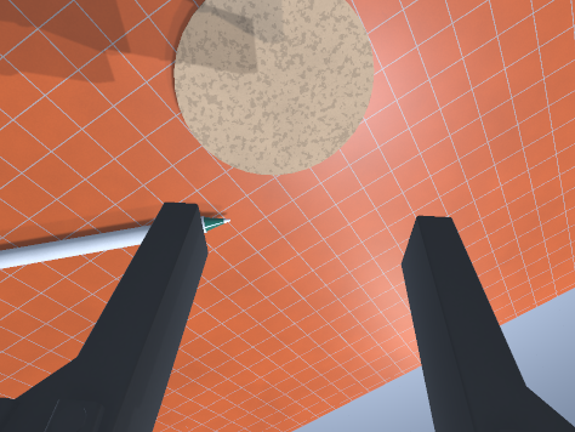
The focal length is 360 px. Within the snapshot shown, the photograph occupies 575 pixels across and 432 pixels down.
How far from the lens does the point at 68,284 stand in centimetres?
22.6

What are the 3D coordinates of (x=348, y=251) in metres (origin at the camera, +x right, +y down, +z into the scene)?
(0.042, 0.024, 0.250)

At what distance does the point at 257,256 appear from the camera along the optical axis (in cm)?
23.8

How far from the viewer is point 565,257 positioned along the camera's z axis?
0.971ft

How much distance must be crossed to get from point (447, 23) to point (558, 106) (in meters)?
0.10

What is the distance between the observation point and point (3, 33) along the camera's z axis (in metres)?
0.15

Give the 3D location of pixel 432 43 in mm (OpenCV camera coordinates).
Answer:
(73, -87, 175)

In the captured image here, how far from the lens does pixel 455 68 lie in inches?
7.26

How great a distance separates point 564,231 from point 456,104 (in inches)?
6.36

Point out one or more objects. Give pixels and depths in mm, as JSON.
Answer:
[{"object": "coaster", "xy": [273, 73], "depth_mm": 168}, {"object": "pen", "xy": [62, 249], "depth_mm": 200}]

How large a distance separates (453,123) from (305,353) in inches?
8.45

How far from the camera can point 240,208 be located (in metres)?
0.21

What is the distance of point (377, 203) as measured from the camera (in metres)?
0.23

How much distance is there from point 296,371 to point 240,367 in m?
0.05

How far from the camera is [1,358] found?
253 mm
